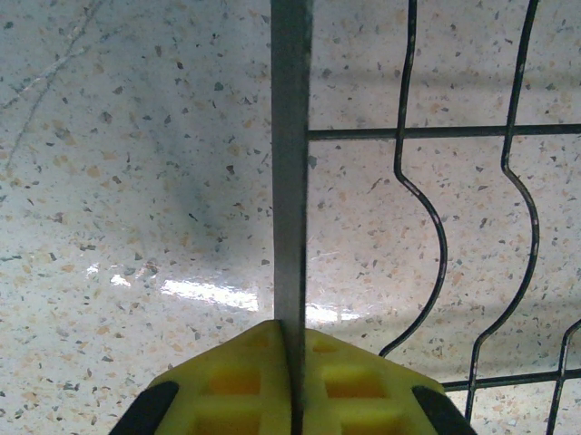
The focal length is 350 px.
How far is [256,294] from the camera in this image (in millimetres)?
132

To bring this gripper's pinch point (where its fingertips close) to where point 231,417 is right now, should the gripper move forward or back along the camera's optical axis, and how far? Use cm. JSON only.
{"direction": "back", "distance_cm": 3.5}

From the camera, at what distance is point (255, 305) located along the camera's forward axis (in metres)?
0.13

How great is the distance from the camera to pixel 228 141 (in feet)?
0.38

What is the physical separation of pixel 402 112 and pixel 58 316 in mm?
140

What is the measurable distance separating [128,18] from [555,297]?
194mm

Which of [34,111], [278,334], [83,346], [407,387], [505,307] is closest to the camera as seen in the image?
[407,387]

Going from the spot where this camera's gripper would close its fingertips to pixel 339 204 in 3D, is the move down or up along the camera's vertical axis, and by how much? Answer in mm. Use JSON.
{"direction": "up", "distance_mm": 39}

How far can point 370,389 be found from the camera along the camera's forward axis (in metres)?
0.07

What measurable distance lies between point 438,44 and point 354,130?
39 millimetres

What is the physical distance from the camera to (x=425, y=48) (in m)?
0.12

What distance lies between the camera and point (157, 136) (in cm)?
11.2

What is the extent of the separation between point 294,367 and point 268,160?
0.07 m

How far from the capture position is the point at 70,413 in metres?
0.13

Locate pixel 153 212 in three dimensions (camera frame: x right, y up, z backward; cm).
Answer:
(-4.6, 0.2, -11.8)

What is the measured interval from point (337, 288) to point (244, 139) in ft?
0.21

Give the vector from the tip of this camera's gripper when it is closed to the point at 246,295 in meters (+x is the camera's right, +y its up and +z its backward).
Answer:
(-0.018, 0.005, -0.038)

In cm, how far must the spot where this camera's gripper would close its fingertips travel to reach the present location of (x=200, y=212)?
5.5

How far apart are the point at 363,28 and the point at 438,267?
0.302 feet

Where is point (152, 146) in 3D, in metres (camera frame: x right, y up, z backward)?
(-0.044, 0.023, -0.113)

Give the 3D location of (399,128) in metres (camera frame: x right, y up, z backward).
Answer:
(0.038, 0.031, -0.122)

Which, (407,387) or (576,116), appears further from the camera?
(576,116)

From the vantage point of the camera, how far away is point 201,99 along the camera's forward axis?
0.364ft

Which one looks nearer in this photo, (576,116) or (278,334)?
(278,334)

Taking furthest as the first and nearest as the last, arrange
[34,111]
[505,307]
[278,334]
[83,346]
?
[505,307] → [83,346] → [34,111] → [278,334]

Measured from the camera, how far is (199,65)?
0.11m
